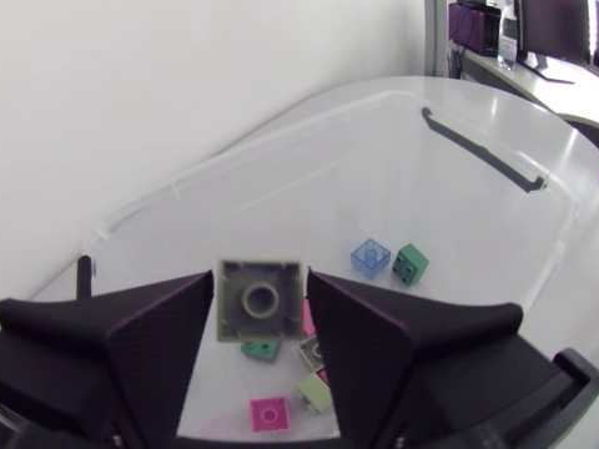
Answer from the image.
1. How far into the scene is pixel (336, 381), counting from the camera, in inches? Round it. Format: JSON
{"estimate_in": 3}
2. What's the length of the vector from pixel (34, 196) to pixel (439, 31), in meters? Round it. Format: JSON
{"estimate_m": 1.01}
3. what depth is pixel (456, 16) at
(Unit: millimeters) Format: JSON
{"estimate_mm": 852}
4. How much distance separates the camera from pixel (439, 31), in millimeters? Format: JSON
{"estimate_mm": 601}
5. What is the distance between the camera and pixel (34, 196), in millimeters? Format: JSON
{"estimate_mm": 275}
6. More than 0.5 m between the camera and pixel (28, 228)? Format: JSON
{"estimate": false}
